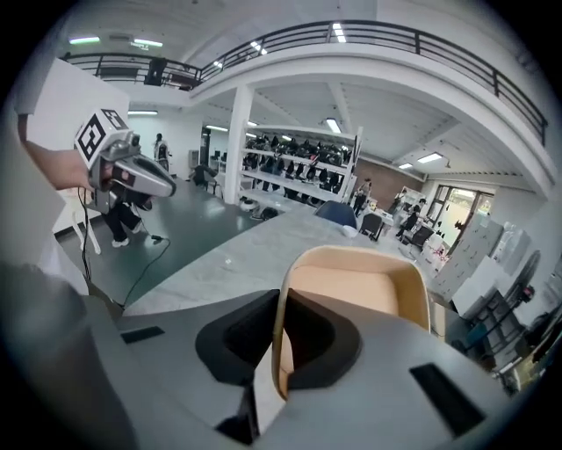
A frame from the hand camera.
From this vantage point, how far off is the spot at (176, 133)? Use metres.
approximately 3.020 m
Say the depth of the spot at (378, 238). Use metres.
approximately 3.139 m
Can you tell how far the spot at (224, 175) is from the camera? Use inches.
approximately 118.8 in
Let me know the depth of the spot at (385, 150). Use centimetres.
approximately 364.3 cm
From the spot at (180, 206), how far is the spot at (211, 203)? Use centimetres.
approximately 65.7 cm
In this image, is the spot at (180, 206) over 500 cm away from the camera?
nope
